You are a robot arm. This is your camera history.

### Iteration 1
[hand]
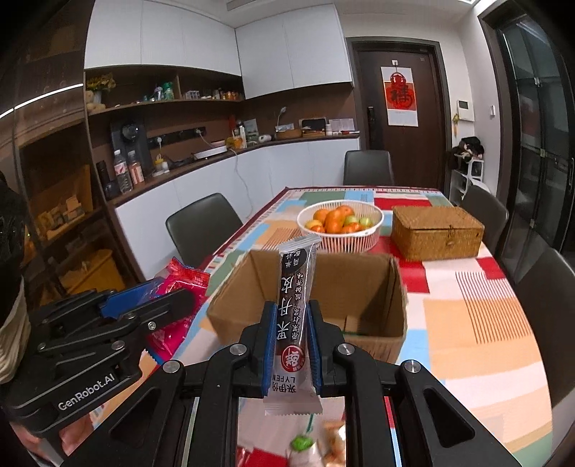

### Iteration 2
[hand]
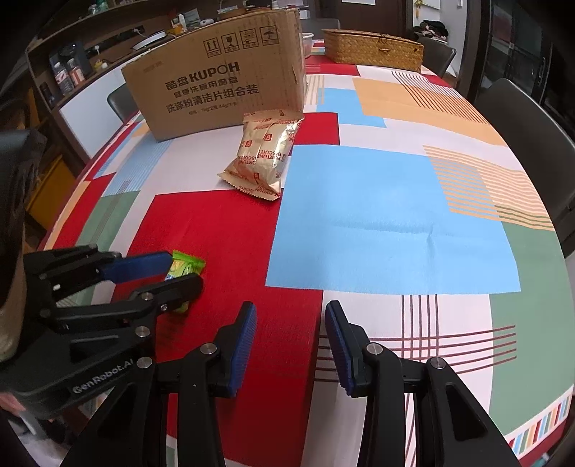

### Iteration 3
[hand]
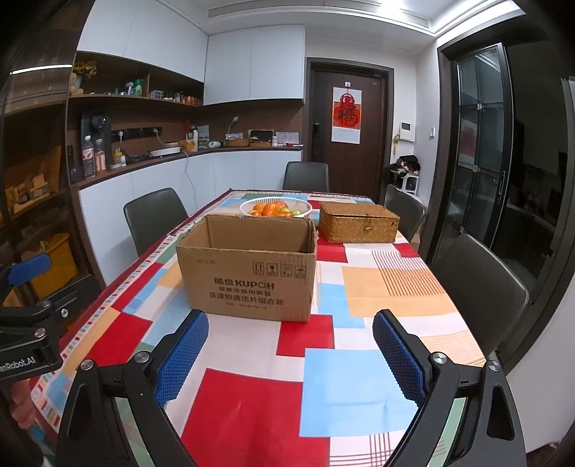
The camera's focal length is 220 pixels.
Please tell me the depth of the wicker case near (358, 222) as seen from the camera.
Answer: Its depth is about 67.4cm.
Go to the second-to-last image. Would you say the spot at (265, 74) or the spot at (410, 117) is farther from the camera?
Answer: The spot at (410, 117) is the farther one.
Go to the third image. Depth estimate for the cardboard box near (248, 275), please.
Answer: Approximately 34.6cm.
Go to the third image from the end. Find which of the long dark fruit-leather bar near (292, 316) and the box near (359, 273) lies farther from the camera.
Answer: I think the box.
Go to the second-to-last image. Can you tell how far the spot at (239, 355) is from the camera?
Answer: It's roughly 7.9cm from the lens.
